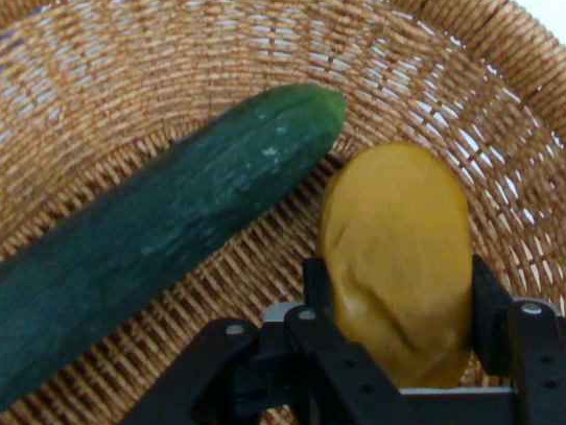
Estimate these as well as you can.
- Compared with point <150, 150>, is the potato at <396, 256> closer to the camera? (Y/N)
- Y.
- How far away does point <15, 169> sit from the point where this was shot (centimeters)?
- Roughly 24.6 centimeters.
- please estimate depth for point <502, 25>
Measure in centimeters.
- Roughly 19.6 centimeters.
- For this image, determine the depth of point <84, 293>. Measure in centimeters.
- Roughly 19.7 centimeters.
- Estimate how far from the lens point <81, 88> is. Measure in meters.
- Roughly 0.247 meters.
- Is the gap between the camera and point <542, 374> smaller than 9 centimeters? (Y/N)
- N.
